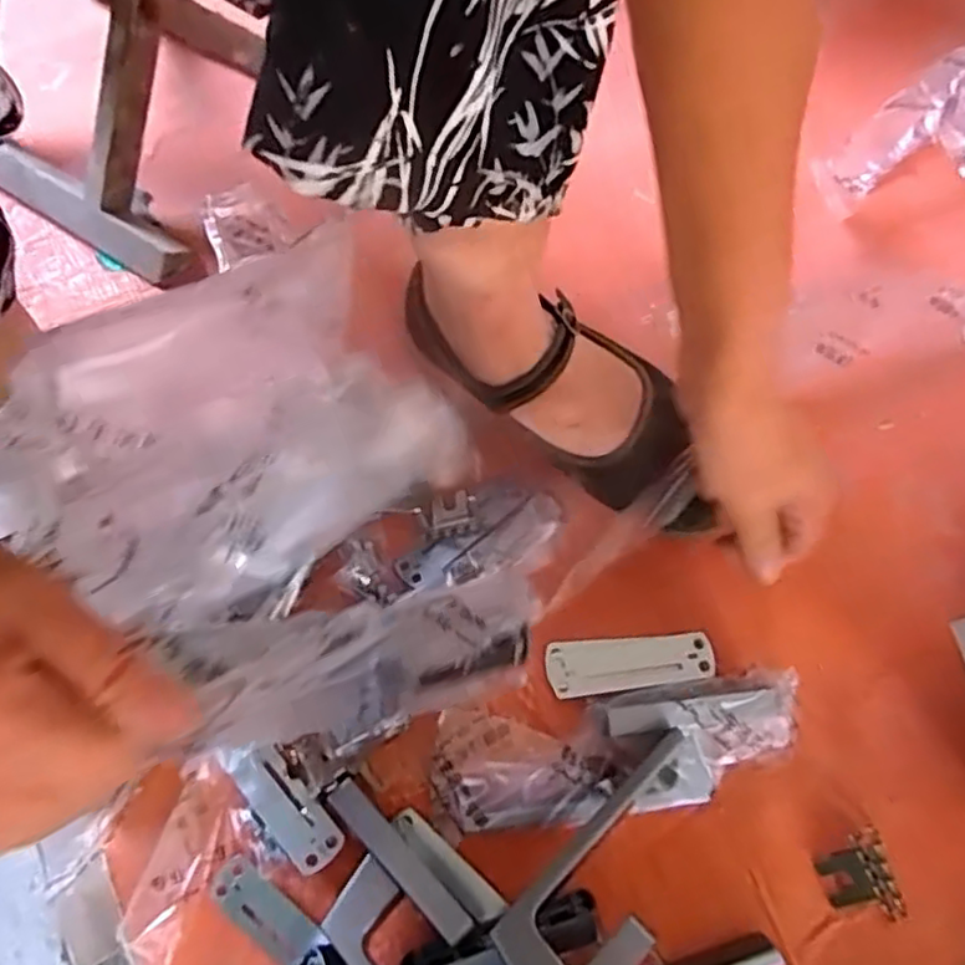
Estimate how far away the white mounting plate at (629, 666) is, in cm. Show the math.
Opposite edges: (544, 671), (715, 659)
Real span ≈ 10.1 cm
Apparent span = √((715 − 544)² + (671 − 659)²) = 171 px
Focal length ≈ 780 px
Depth = focal length × real span / apparent span = 780 × 10.1 / 171 = 46.1 cm
